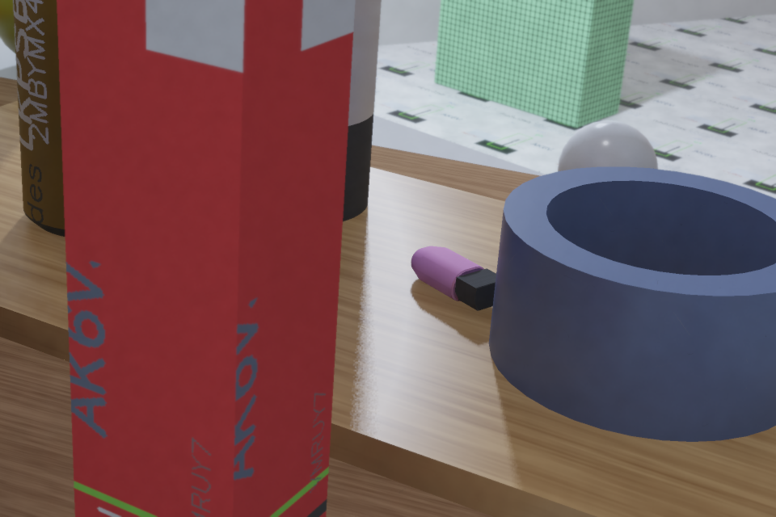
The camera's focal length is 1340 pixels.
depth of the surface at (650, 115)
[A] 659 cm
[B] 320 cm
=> [B] 320 cm
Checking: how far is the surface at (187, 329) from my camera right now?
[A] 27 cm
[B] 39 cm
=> [A] 27 cm
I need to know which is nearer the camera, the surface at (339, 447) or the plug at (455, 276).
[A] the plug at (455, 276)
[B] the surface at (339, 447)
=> [B] the surface at (339, 447)
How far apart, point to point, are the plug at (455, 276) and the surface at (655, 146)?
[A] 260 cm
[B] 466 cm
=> [A] 260 cm
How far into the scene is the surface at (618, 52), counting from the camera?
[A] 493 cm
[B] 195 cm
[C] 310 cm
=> [C] 310 cm
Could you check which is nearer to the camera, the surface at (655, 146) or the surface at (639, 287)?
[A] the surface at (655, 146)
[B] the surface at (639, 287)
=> [B] the surface at (639, 287)
